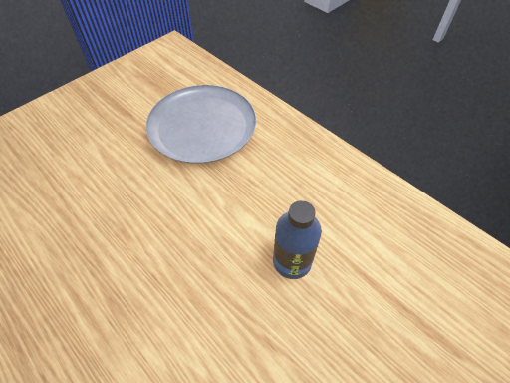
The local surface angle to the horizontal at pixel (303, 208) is 0°.
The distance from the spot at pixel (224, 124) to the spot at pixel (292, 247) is 32.1 cm.
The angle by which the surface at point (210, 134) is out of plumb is 90°.
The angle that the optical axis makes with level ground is 55°.
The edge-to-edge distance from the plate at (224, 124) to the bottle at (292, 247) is 17.7 cm.
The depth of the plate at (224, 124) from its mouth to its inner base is 1.4 cm.
